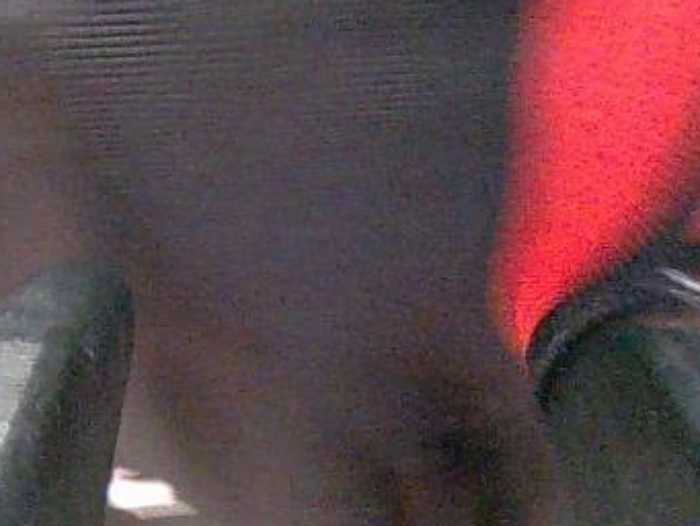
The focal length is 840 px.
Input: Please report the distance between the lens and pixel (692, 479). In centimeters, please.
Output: 6.7
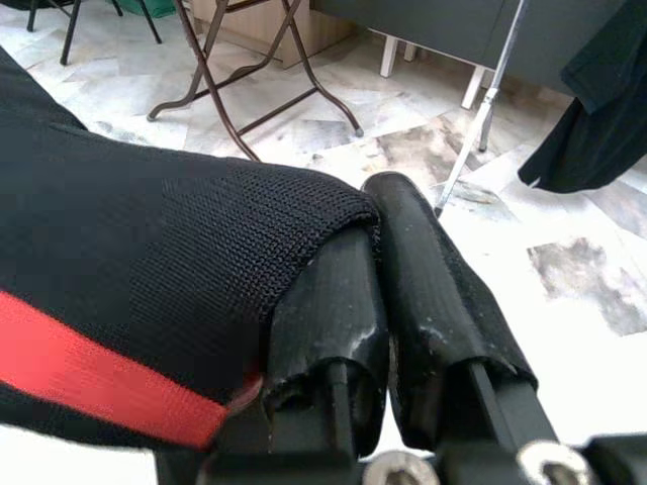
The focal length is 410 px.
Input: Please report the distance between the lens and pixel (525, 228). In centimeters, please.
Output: 114.9
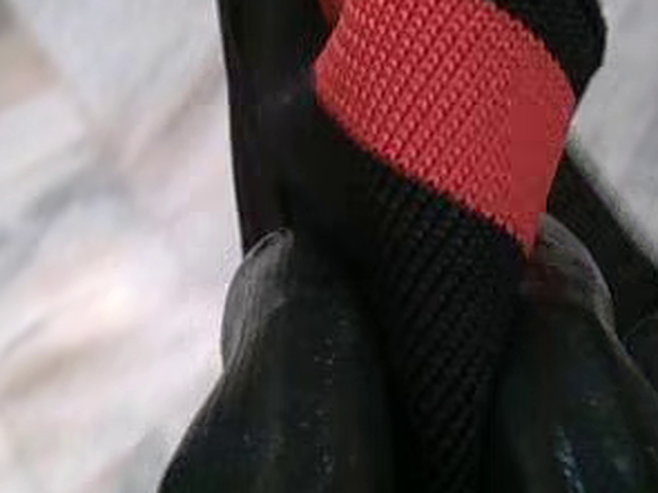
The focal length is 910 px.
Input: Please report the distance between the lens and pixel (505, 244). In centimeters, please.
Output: 6.5
